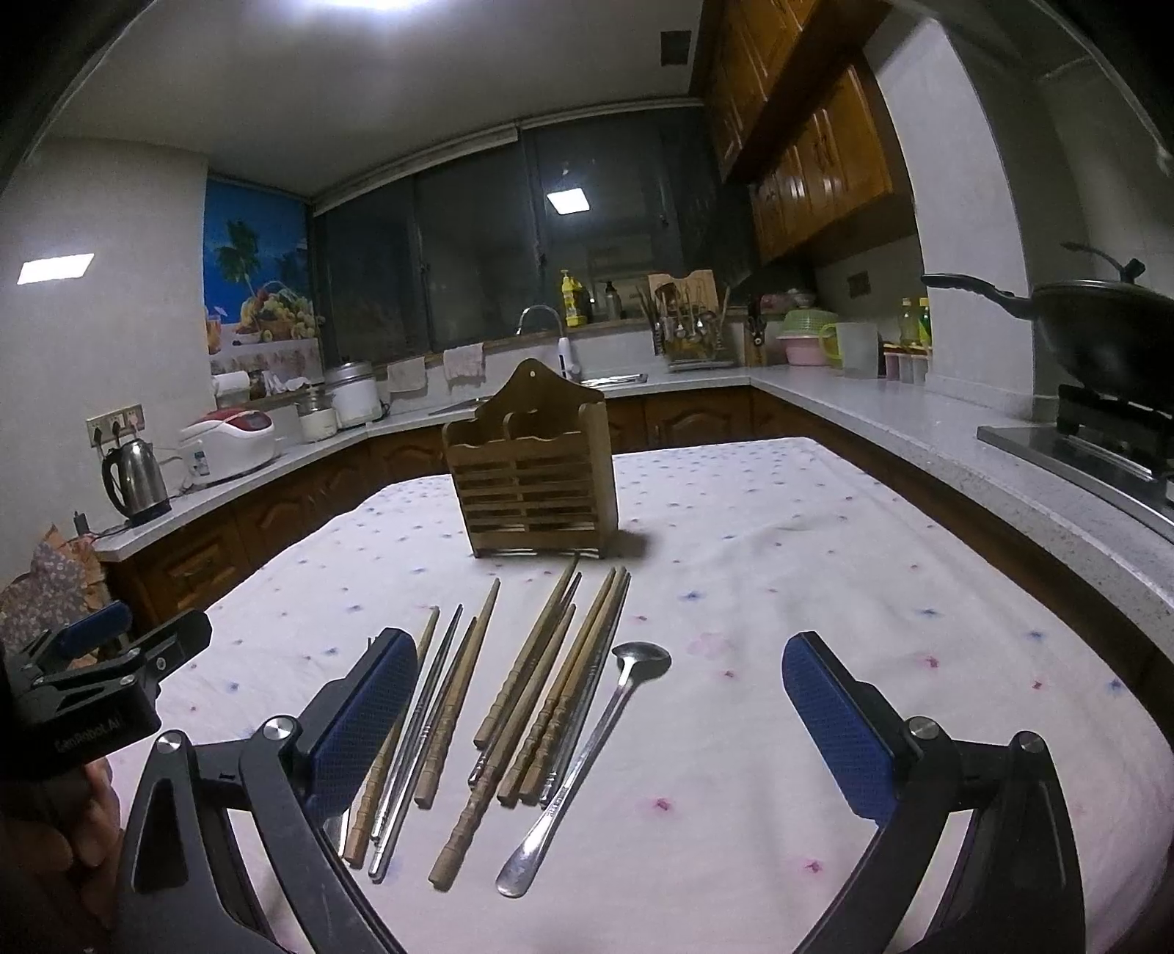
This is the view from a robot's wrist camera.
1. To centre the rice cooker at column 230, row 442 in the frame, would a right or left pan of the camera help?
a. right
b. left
b
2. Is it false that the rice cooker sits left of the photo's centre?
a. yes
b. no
b
